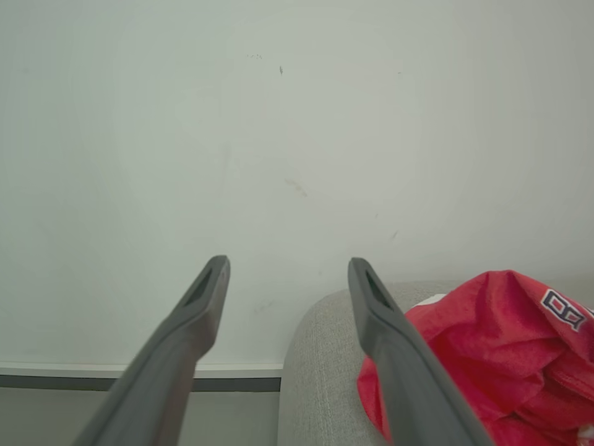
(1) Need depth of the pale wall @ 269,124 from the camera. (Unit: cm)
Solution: 43.9 cm.
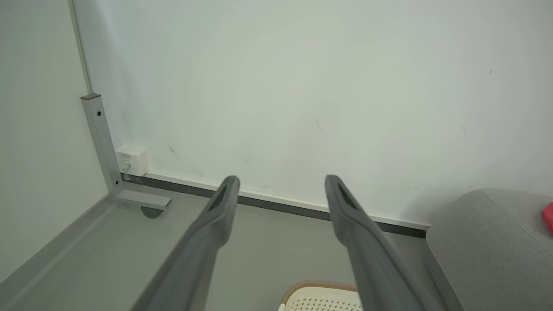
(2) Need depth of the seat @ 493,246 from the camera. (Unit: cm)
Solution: 44.2 cm.
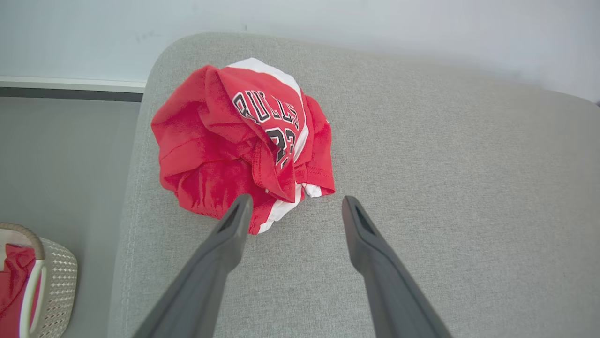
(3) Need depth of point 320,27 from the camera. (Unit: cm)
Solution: 42.2 cm.
